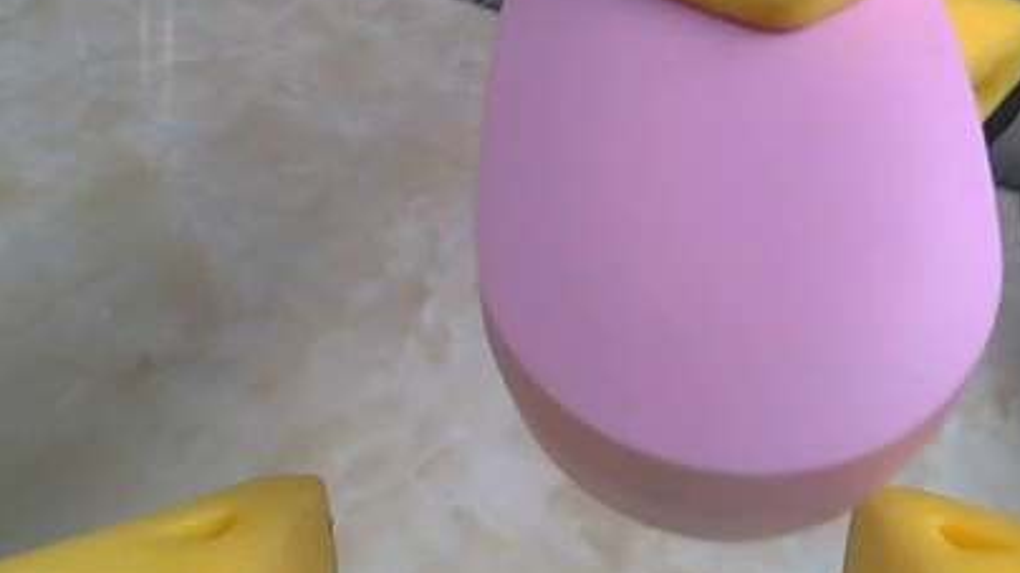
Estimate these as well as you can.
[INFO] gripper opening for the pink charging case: 38 millimeters.
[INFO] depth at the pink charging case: 72 millimeters.
